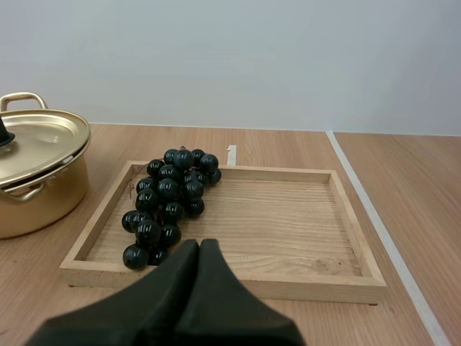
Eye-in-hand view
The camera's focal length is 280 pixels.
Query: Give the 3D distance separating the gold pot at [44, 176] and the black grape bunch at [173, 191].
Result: Close to 11.6 centimeters.
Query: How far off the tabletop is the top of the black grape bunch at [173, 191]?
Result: It reaches 6.6 centimeters.
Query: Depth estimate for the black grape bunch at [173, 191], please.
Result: 25.8 centimeters from the camera.
